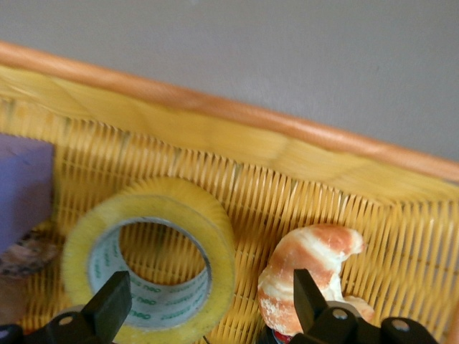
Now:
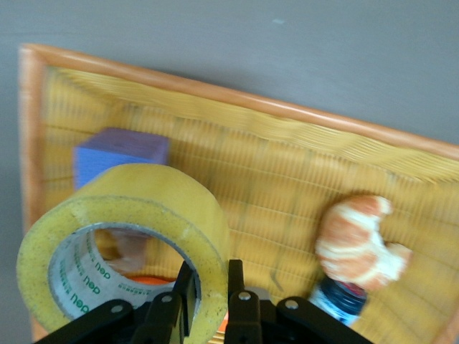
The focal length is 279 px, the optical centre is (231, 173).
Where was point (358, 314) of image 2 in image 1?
out of view
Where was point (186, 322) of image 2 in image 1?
on the gripper
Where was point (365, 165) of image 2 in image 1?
[311, 183]
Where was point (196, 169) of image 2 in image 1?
[95, 187]
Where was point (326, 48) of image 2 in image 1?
[256, 35]
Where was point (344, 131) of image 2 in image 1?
[261, 130]
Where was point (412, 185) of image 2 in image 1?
[373, 211]
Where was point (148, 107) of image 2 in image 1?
[26, 104]
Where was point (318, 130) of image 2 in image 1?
[231, 130]
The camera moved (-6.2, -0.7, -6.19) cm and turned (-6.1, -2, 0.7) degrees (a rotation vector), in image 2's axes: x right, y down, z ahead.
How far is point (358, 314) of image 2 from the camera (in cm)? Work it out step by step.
Same point in image 1: out of view, so can't triangulate
Estimated depth ≈ 27.4 cm
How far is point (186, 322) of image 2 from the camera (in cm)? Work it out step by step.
Same point in image 1: it moves with the camera, so can't triangulate
Estimated depth ≈ 12.6 cm
